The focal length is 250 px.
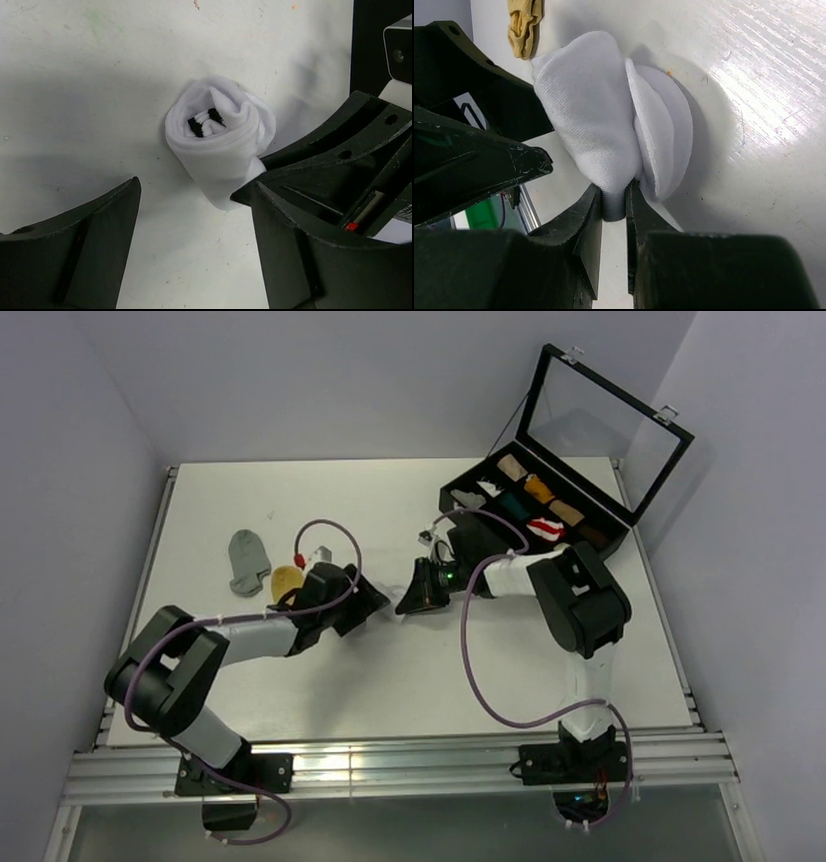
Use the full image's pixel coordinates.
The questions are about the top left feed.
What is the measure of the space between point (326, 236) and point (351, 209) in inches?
4.67

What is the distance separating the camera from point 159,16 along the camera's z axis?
0.458ft

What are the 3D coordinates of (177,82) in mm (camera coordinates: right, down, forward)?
(-17, -46, 159)

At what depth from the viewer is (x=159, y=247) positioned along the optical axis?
187 millimetres

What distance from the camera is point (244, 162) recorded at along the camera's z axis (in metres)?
0.151

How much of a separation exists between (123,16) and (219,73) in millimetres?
75

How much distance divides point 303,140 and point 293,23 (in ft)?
0.357

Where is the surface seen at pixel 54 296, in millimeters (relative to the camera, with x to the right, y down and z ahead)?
(-42, 39, 70)

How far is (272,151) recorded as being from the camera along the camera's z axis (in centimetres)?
25.3

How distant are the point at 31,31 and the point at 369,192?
207 mm

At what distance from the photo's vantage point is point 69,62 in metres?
0.117

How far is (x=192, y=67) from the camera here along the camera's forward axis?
0.163m

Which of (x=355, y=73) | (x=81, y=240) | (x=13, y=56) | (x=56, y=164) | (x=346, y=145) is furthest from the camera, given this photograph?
(x=355, y=73)

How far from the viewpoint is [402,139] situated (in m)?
0.150

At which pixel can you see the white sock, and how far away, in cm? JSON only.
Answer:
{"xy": [219, 138], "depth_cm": 13.6}

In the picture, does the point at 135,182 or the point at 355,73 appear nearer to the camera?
the point at 135,182

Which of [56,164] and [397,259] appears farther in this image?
[56,164]

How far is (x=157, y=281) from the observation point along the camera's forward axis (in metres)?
0.196
